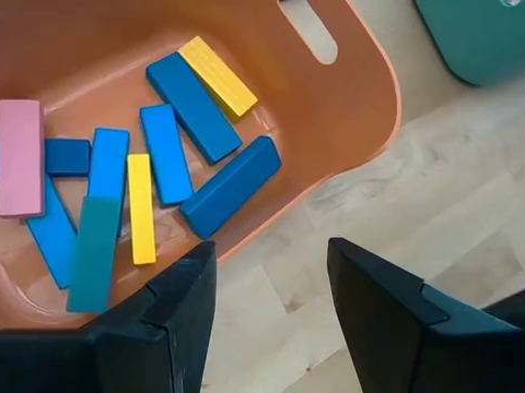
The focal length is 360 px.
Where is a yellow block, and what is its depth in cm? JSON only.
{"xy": [229, 91], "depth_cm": 28.5}
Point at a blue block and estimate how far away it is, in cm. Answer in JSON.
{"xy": [181, 88], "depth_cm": 27.3}
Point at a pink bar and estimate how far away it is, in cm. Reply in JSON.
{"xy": [20, 112], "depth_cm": 22.3}
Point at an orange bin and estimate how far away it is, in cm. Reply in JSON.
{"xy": [61, 52], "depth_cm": 23.4}
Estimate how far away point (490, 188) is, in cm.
36.8
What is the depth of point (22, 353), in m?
0.035
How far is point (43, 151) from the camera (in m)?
0.232
